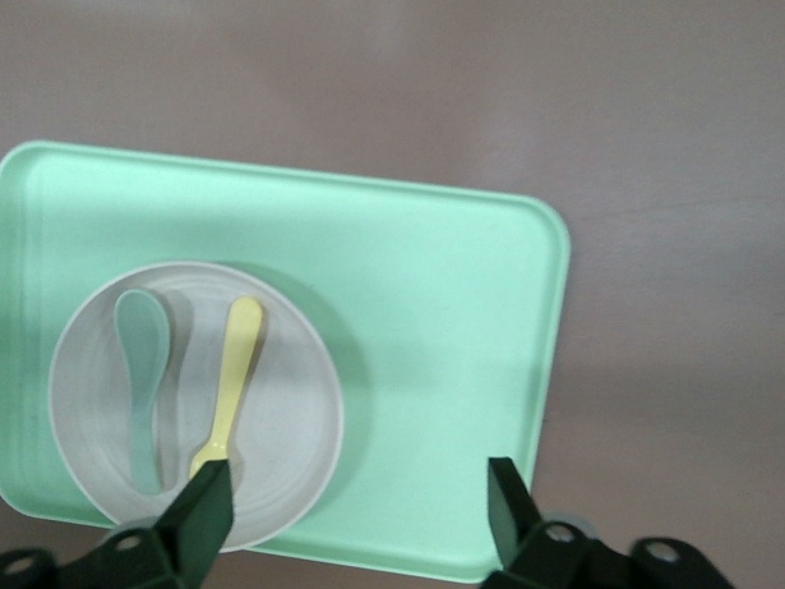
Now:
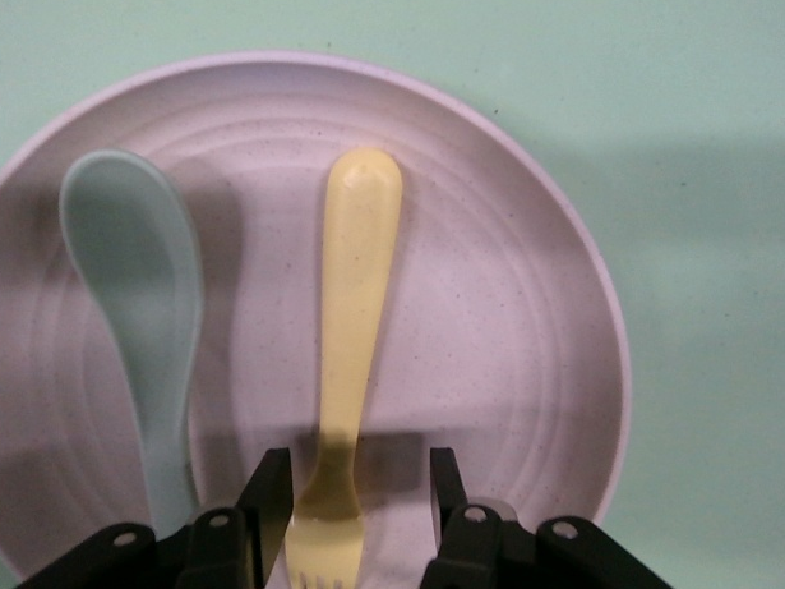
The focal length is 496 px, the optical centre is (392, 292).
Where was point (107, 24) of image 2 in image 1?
[147, 228]
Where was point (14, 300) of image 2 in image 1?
[87, 340]
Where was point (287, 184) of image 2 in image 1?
[214, 306]
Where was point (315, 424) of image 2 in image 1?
[213, 415]
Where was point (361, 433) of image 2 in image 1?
[234, 424]
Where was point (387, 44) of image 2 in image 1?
[264, 253]
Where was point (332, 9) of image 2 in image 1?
[243, 235]
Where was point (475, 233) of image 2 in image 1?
[294, 340]
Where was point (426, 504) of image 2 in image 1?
[261, 464]
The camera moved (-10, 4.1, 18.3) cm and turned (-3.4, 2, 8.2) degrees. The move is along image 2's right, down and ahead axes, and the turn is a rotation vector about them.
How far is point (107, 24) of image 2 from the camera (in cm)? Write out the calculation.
Same point in image 1: (147, 228)
Lens distortion: small
With the camera's turn undone = (147, 228) rotated by (3.4, -2, -8.2) degrees = (114, 234)
Shift in y = 234 - 24 = 210 px
Pixels from centre = 234 - 292 = -58 px
Depth = (focal length * move down - pixels from centre * move ahead) / shift = (496 * 4.1 - (-58) * 18.3) / 210 = (2033.6 - (-1061.4)) / 210 = 3095 / 210 = 14.7 cm
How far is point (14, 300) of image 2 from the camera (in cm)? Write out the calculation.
Same point in image 1: (87, 340)
Lens distortion: small
With the camera's turn undone = (87, 340) rotated by (3.4, -2, -8.2) degrees = (73, 356)
Shift in x = 73 - 14 = 59 px
Pixels from centre = 73 - 392 = -319 px
Depth = (focal length * move right - pixels from centre * move ahead) / shift = (496 * (-10) - (-319) * 18.3) / 59 = (-4960 - (-5837.7)) / 59 = 877.7 / 59 = 14.9 cm
